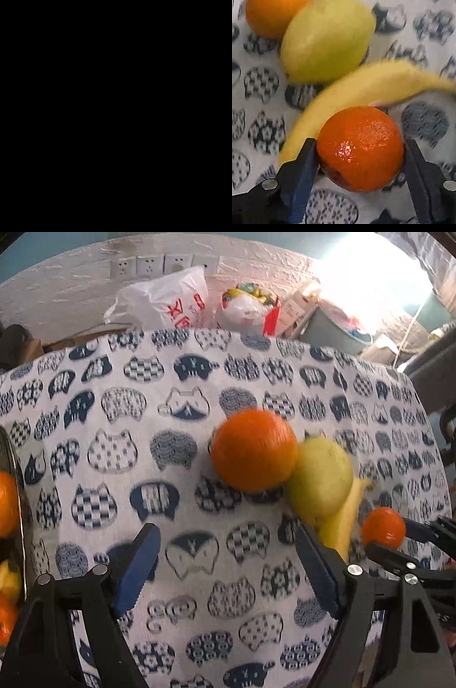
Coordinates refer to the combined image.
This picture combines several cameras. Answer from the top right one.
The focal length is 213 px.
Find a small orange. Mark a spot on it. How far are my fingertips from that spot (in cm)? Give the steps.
Where the fingertips would meet: pixel (361, 150), depth ≈ 12.9 cm
Small orange: pixel (360, 148), depth ≈ 10.0 cm
Forward = object depth - fingertip depth = 10.0 - 12.9 = -2.9 cm
Right of the fingertips ≈ -0.1 cm
Down from the fingertips ≈ -0.9 cm
Distance = √(forward² + right² + down²) = √((-2.9)² + (-0.1)² + (-0.9)²) = 3.0 cm
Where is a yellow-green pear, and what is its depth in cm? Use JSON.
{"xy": [328, 39], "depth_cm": 13.5}
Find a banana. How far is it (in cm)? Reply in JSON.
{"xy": [362, 89], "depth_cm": 14.9}
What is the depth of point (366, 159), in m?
0.098
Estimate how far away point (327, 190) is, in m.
0.154
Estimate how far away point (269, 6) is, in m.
0.156
